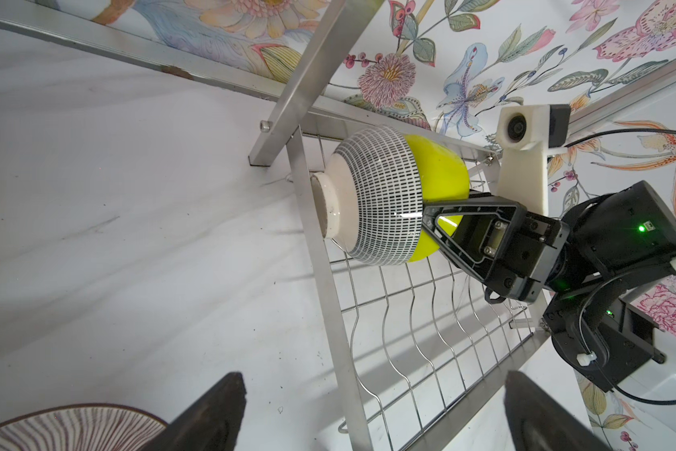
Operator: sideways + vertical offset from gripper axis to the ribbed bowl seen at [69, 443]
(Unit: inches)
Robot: 5.9 left, 2.2 down
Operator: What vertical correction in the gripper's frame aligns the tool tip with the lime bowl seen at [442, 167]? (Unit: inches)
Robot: 1.4 up
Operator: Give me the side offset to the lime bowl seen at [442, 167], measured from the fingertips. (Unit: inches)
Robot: 2.2 right
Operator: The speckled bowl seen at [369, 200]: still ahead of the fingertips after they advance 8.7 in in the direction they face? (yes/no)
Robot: No.
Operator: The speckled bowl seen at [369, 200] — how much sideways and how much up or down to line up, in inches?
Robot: 0.1 left, 0.9 up
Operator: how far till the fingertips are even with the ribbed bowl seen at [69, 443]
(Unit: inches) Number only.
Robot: 0.6
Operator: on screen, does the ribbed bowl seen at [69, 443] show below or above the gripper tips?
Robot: Below.
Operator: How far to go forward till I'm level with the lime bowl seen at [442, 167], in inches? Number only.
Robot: 6.2
